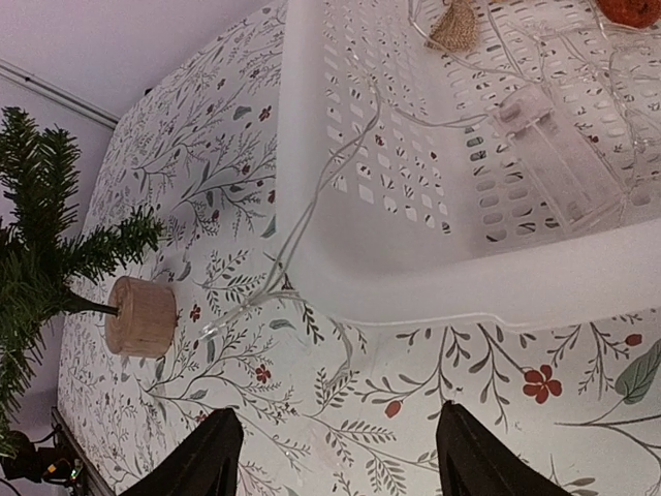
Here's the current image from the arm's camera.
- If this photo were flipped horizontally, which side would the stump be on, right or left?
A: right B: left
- A: right
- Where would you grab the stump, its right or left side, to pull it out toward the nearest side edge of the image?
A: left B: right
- A: left
